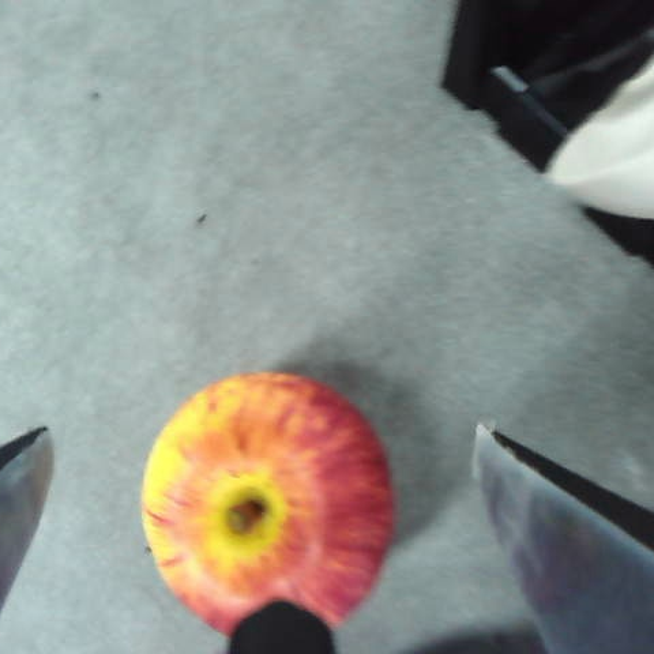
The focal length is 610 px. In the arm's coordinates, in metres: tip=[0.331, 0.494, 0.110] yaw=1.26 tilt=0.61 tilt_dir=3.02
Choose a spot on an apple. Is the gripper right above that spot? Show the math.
Apple: pixel (270, 496)
Where the gripper would land: (283, 447)
Gap right in the picture ≈ -0.003 m
Gap up in the picture ≈ -0.013 m
Picture right, in the arm's axes = (cos(yaw), sin(yaw)) = (cos(1.26), sin(1.26)) = (0.306, 0.952)
Picture up, in the arm's axes = (-sin(yaw), cos(yaw)) = (-0.952, 0.306)
Move = gap right · picture right + gap up · picture up = -0.003 · (0.306, 0.952) + (-0.013) · (-0.952, 0.306) = (0.011, -0.007) m
New position = tip + move = (0.331, 0.494) + (0.011, -0.007) = (0.342, 0.487) m
Distance to move = √(0.011² + (-0.007)²) = 0.013 m
Lined up (within 0.02 m)? 0.013 < 0.02, so yes
